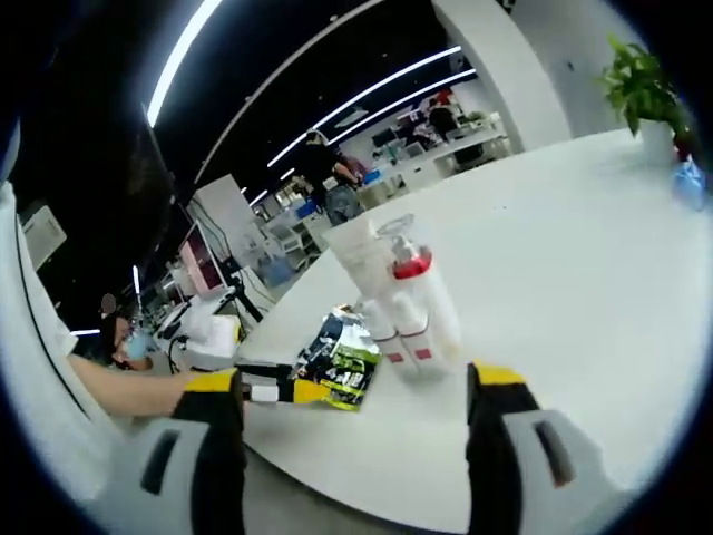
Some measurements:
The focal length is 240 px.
Input: Find the distance between the surface at (292, 147) and the camera. Answer in m.
Output: 4.56 m.
Input: please estimate depth for the surface at (489, 88)
Answer in m.
Output: 1.70 m.
Input: Find the depth of the surface at (417, 177). Answer in m.
Output: 2.21 m.
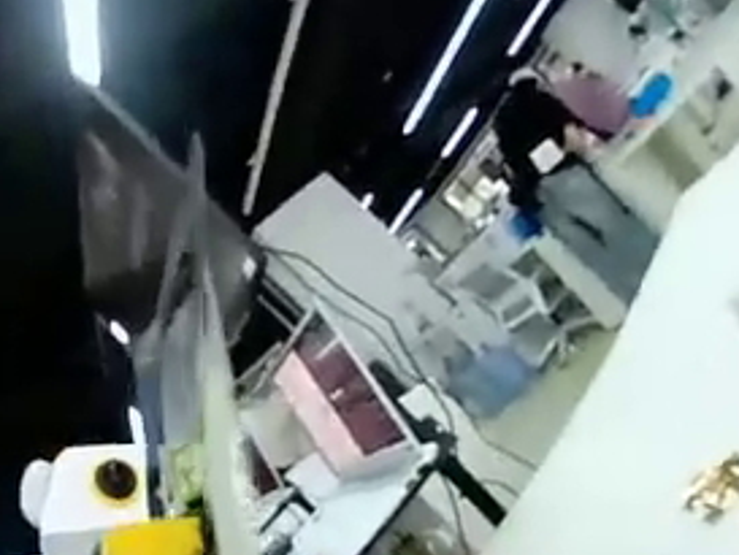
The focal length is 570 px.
Input: Find the distance between the surface at (442, 41) and the camera. Answer in m.
Output: 4.88 m.
Input: please estimate depth for the surface at (9, 52)
Answer in m.
Output: 1.74 m.
Input: Find the depth of the surface at (28, 412). Answer in m.
Output: 3.65 m.
